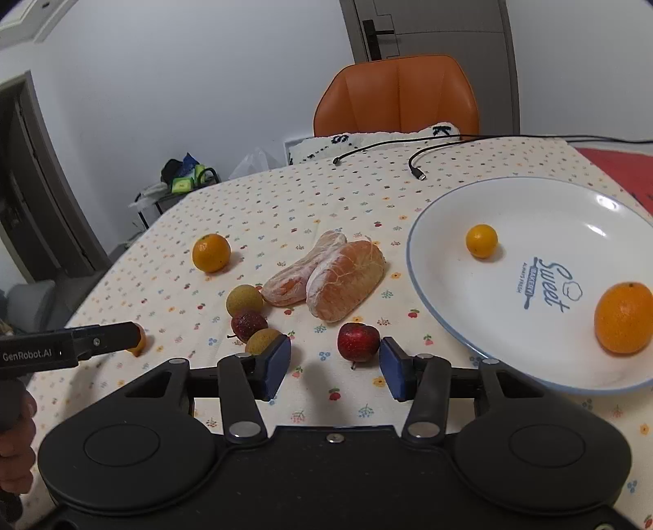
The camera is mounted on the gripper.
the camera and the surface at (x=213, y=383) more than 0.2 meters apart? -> no
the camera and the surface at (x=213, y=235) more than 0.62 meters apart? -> no
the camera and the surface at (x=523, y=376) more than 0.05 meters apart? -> yes
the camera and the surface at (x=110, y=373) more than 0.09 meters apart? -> yes
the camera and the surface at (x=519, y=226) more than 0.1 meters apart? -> yes
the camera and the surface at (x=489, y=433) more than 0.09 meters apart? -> no
